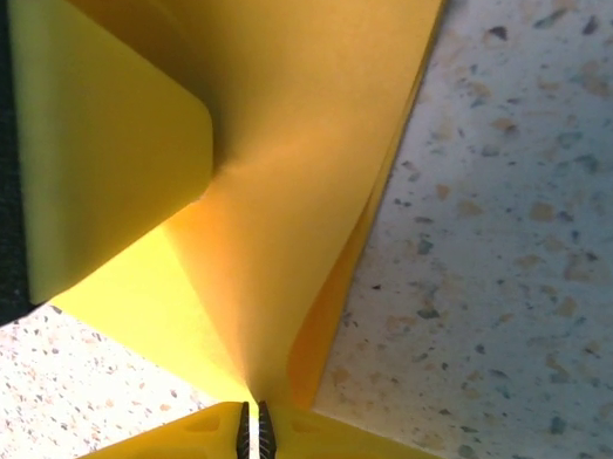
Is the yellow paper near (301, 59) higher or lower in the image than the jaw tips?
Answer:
Higher.
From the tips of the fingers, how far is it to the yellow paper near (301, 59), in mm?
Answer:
69 millimetres.
